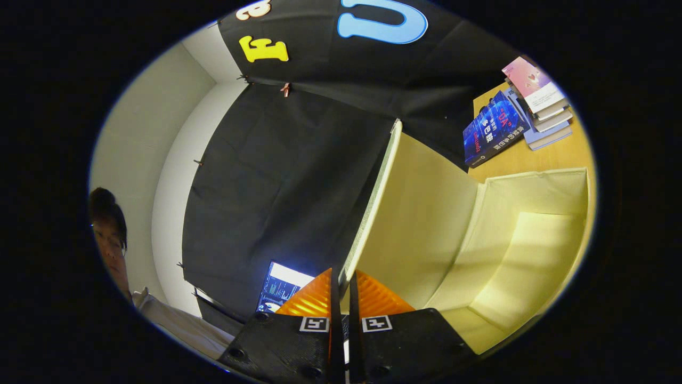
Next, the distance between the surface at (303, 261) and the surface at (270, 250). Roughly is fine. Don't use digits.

Twenty centimetres

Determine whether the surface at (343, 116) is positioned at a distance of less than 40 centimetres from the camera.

No

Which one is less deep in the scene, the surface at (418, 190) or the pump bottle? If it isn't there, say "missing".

missing

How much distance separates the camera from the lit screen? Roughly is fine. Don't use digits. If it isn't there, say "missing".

Seventy-one centimetres

